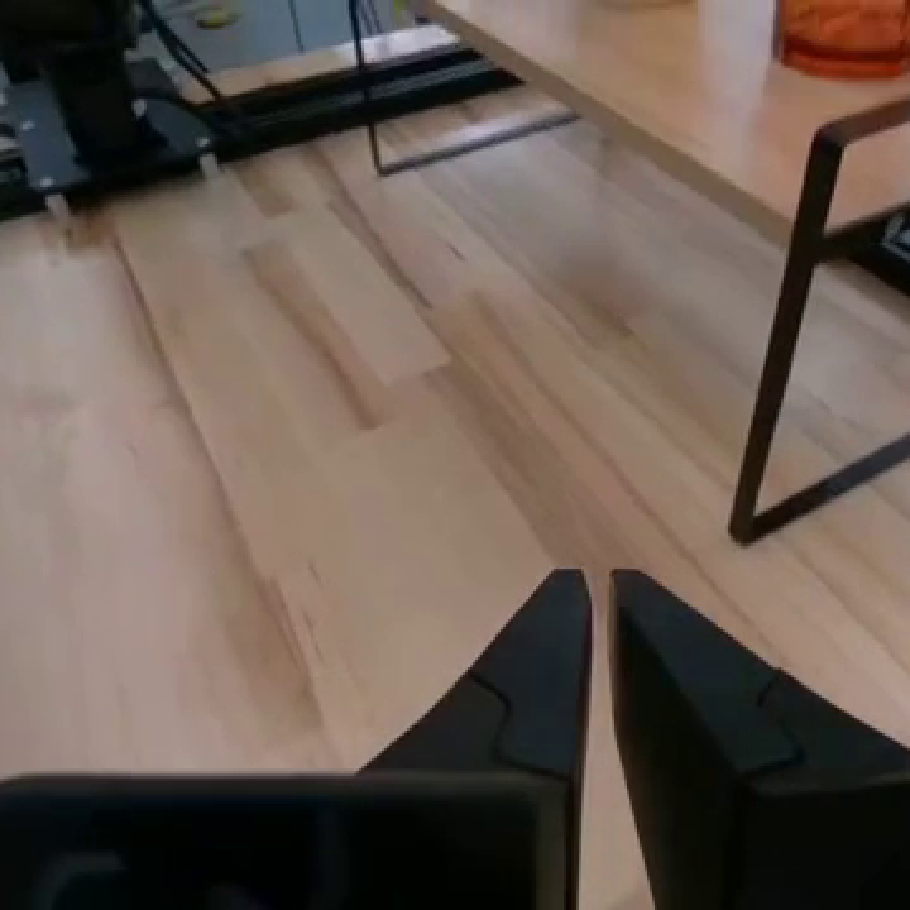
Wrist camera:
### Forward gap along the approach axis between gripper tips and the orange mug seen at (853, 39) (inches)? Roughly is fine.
About 11 in along the axis.

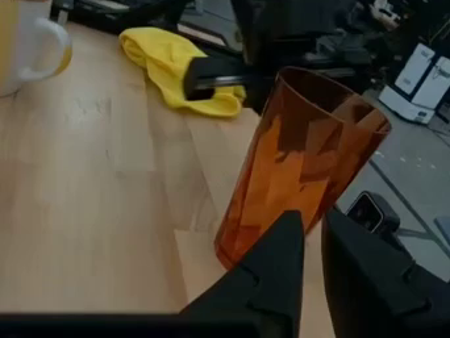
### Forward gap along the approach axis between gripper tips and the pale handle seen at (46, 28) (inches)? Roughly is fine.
About 12 in along the axis.

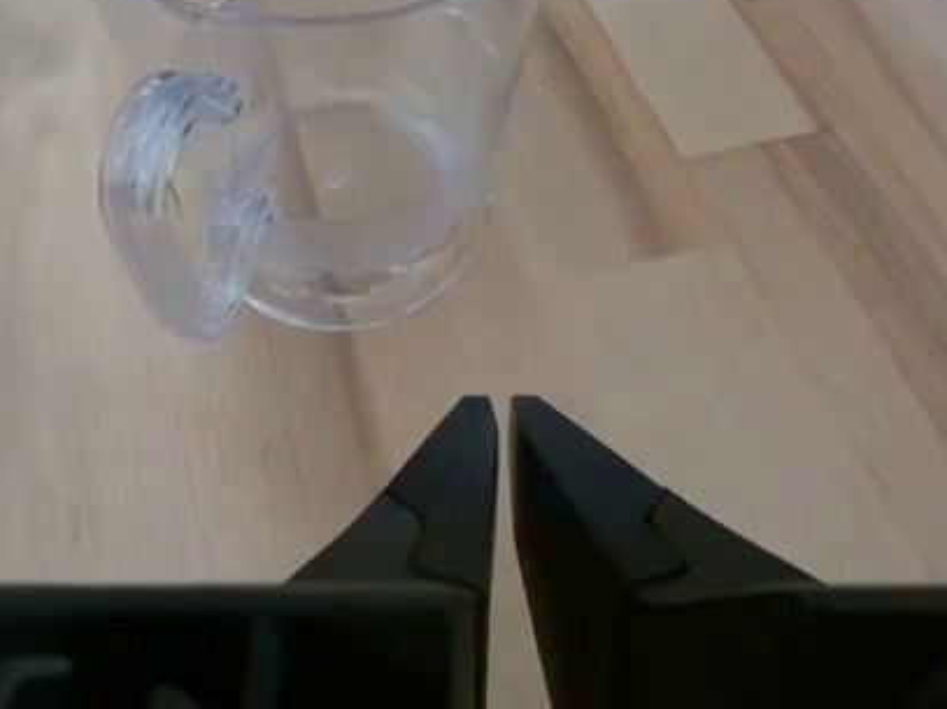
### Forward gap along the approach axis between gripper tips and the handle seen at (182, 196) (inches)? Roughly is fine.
About 3 in along the axis.

